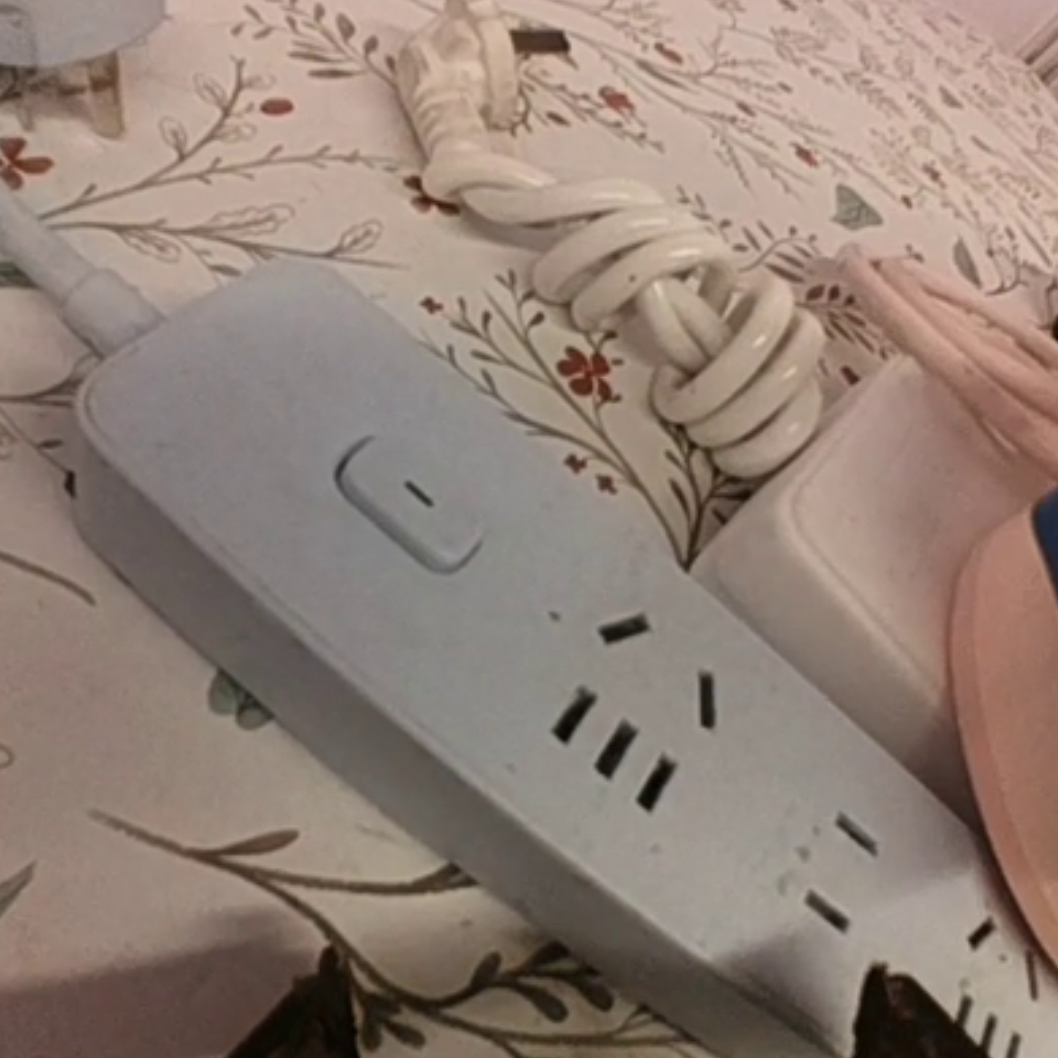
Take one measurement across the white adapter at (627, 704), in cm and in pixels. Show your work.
Physical span ≈ 4.7 cm
Endpoints: (479, 877), (716, 602)
Apparent span = √((716 - 479)² + (877 - 602)²) = 363 px
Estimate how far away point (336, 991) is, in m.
0.088
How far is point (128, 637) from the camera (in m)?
0.107
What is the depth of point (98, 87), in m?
0.139
